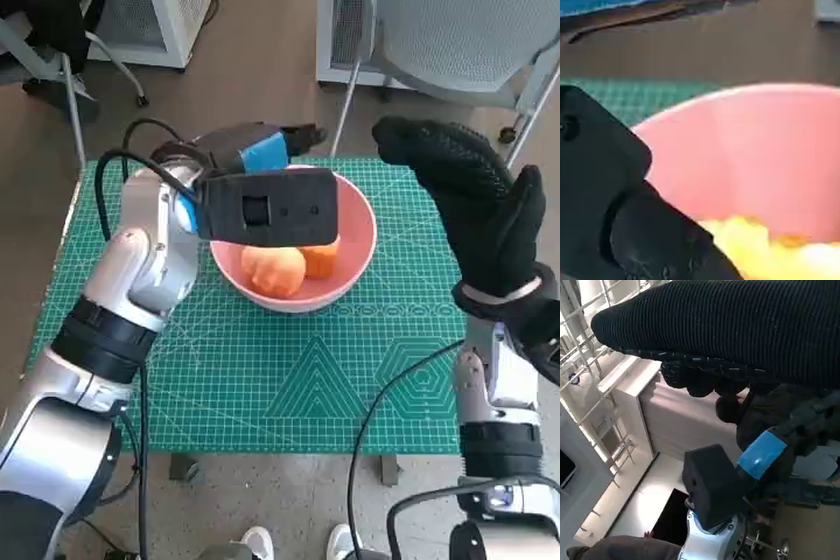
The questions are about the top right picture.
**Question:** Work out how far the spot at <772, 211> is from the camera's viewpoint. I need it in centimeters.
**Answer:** about 32.0 cm

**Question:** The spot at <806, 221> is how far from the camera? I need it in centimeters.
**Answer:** about 31.8 cm

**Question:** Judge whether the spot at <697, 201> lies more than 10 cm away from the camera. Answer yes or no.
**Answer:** yes

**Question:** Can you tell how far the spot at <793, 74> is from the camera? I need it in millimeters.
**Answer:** about 1463 mm

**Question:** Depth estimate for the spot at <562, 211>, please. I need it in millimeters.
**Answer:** about 89 mm

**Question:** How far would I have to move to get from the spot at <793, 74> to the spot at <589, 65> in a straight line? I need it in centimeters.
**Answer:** about 55.2 cm

